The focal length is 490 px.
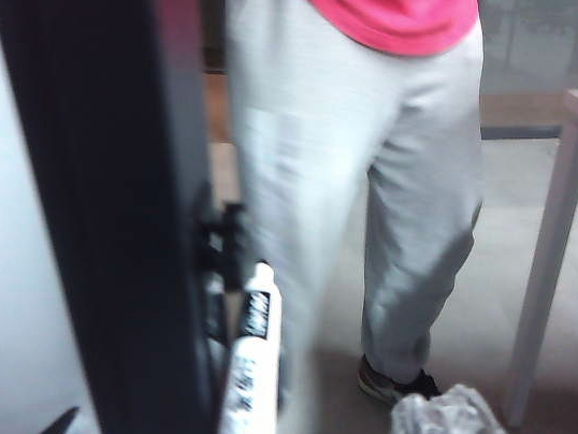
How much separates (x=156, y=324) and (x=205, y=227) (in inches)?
1.02

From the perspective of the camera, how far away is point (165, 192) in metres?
0.100

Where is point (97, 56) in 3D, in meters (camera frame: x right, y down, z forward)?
(-0.034, -0.028, 0.087)

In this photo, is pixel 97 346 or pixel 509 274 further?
pixel 509 274

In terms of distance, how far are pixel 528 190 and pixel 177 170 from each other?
2396 millimetres

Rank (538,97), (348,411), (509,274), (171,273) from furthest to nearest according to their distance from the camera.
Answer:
1. (538,97)
2. (509,274)
3. (348,411)
4. (171,273)

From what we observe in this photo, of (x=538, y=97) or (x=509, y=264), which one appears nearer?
(x=509, y=264)

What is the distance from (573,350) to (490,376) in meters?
0.267

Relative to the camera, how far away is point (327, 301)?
153.0 centimetres

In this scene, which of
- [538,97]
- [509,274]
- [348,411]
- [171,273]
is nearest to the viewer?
[171,273]

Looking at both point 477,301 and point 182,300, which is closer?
point 182,300

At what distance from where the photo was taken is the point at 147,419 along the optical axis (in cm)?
13.0

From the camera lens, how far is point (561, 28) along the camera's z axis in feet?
8.270

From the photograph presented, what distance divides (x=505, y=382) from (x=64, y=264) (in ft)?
4.355

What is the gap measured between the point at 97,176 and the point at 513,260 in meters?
1.832

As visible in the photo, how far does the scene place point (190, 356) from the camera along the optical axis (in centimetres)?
12.0

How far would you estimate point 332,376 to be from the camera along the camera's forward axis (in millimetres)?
1254

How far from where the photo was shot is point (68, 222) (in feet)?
0.349

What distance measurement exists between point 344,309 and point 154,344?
1410 mm

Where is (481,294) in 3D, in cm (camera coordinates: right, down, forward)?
(60.8, 24.6, 154.9)

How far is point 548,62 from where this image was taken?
8.522 feet

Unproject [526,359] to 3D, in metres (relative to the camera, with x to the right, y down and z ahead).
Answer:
(0.509, 0.305, 1.051)

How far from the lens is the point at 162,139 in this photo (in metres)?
0.095
